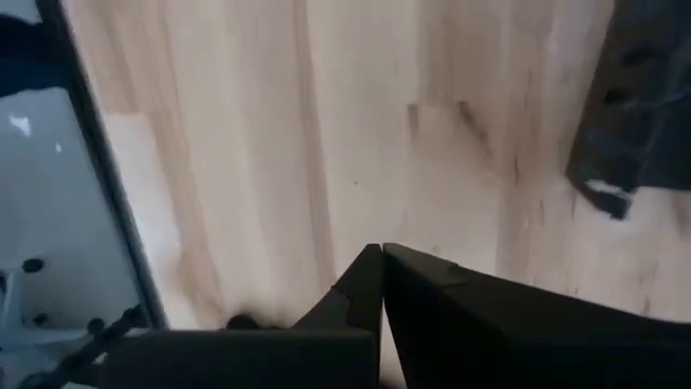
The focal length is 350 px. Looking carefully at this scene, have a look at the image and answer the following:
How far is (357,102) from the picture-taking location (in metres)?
0.169

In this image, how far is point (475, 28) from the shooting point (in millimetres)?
145

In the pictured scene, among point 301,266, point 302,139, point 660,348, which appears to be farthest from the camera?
point 301,266

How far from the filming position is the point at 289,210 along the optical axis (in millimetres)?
202

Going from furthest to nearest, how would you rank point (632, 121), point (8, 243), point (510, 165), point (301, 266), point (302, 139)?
point (8, 243) > point (301, 266) > point (302, 139) > point (510, 165) > point (632, 121)

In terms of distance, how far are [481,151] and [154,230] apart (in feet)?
0.690

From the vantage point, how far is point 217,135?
0.196 meters

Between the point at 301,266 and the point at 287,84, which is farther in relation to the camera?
the point at 301,266

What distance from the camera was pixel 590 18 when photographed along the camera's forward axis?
0.440 feet

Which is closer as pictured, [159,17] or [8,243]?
[159,17]

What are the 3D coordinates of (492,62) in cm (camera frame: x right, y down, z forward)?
(6.2, -5.7, 14.8)

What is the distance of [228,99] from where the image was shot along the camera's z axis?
0.186m

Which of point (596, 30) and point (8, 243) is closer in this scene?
point (596, 30)

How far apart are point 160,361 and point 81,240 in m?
1.284

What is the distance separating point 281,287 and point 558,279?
15.8cm

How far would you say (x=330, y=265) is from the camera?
208 mm

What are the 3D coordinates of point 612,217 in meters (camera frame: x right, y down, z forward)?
(0.120, 0.009, 0.157)

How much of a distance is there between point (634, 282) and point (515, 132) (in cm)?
9.4

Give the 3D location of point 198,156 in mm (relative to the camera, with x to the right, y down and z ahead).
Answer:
(-87, -24, 205)

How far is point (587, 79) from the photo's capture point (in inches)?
5.57

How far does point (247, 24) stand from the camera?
16.9cm

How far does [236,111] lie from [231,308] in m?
0.137

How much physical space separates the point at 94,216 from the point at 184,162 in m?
0.998
